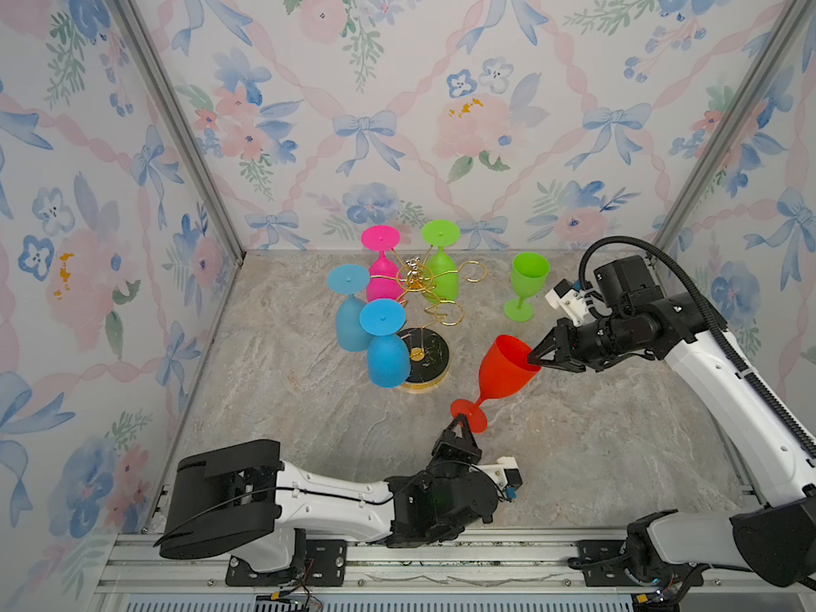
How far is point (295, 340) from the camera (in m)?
1.054
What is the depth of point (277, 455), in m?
0.472
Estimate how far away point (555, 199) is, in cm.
114.0
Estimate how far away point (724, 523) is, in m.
0.511
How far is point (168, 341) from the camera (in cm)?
93.7
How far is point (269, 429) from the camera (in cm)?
91.2
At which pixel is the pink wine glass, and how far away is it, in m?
(385, 280), 0.775 m
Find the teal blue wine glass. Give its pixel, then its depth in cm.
(350, 280), 77.3 cm
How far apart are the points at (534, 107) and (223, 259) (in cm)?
89.1
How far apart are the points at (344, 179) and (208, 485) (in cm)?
79.7
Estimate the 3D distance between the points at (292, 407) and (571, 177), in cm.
85.4
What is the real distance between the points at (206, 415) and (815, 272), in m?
1.197
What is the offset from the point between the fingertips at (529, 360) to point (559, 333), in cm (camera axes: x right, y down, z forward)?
3.2, -5.0, -5.7
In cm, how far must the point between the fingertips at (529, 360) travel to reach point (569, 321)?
10.7
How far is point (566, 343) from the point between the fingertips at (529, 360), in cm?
10.8
